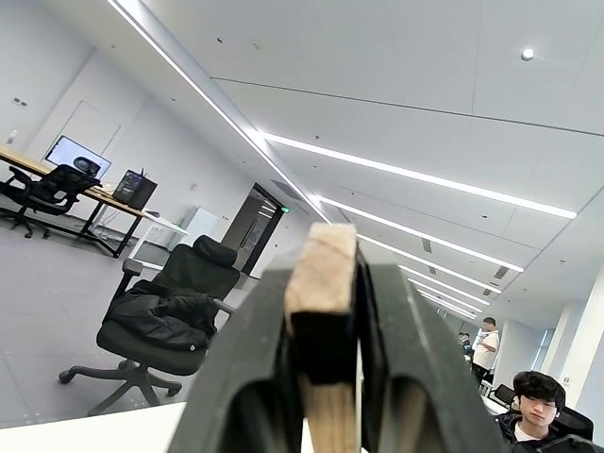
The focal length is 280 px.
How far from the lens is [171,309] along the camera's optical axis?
4.441ft

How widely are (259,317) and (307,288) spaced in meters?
0.012

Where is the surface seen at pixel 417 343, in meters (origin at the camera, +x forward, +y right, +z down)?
(0.053, 0.019, 0.019)

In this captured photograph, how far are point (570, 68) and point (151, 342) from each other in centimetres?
277.0

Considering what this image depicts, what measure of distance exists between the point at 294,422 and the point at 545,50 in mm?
2474

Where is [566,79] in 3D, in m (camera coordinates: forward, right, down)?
(1.783, 1.602, -1.032)

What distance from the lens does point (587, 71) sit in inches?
65.98

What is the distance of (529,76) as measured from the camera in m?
1.886

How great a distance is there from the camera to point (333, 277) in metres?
0.065

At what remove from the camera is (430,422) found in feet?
0.151

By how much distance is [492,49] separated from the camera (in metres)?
1.853

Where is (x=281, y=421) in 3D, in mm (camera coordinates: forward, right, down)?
(57, -7, 36)

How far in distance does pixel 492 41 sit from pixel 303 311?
245.7cm

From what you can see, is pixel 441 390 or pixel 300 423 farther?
pixel 300 423

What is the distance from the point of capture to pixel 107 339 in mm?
1211

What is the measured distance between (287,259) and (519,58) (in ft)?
8.161

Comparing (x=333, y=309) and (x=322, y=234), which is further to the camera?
(x=322, y=234)

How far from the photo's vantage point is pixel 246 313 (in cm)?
6.2

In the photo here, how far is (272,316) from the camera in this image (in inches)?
2.37

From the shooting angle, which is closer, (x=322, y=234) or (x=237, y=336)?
(x=237, y=336)
